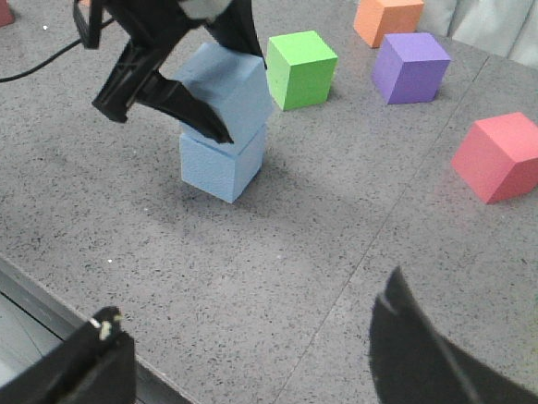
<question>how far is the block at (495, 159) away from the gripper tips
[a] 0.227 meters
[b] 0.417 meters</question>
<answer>b</answer>
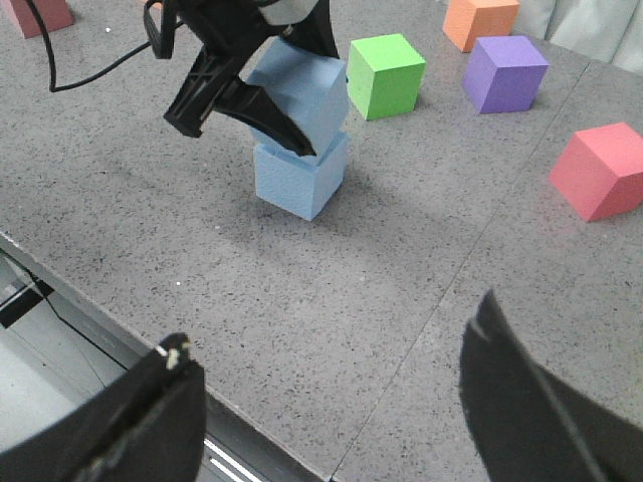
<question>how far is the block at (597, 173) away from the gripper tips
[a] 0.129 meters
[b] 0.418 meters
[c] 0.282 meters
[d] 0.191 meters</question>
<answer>b</answer>
